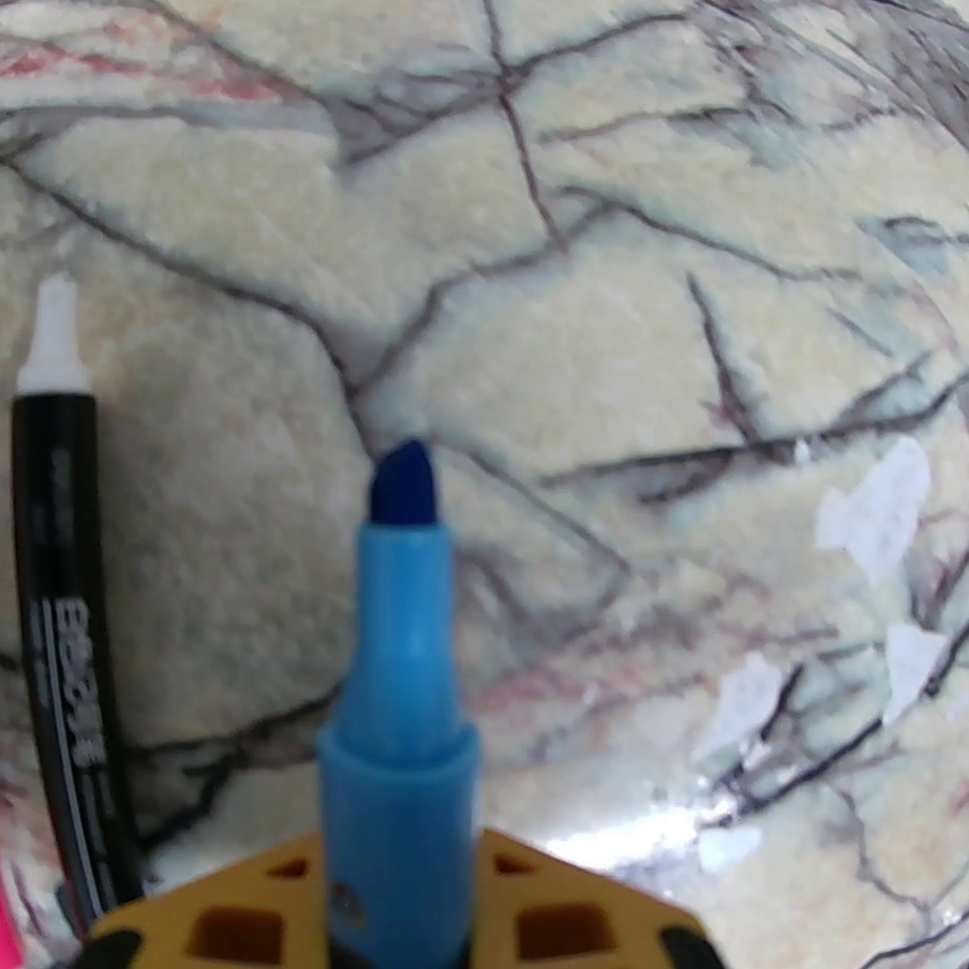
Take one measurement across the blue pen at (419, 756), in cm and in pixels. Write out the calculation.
True size ≈ 1.3 cm
Endpoints: (318, 756), (478, 756)
Apparent size = 478 - 318 = 160 px
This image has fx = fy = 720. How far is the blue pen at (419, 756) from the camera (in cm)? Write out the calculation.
Depth = focal length × true size / apparent size = 720 × 1.3 / 160 = 5.8 cm
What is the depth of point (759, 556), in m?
0.117
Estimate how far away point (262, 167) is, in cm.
11.3
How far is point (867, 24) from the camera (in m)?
0.122
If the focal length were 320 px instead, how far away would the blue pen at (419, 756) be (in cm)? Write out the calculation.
Depth = focal length × true size / apparent size = 320 × 1.3 / 160 = 2.6 cm
